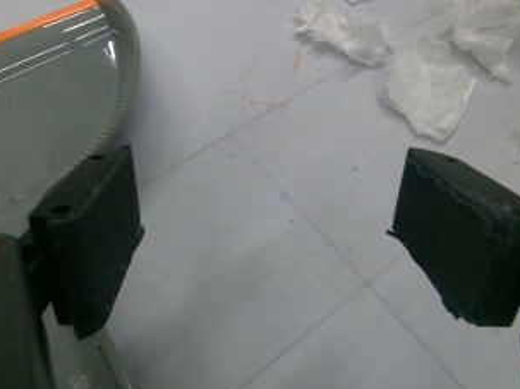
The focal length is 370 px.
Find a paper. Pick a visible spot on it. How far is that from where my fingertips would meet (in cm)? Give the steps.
Where the fingertips would meet: at (262, 189), depth ≈ 10.8 cm
Paper: at (431, 84), depth ≈ 19.0 cm
Ahead = object depth − fingertip depth = 19.0 − 10.8 = 8.2 cm
Right of the fingertips ≈ 9.1 cm
Down from the fingertips ≈ -5.8 cm
Total distance = √(ahead² + right² + down²) = √(8.2² + 9.1² + (-5.8)²) = 13.6 cm
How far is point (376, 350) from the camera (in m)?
0.135
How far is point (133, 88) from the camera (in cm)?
15.1
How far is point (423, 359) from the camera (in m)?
0.133
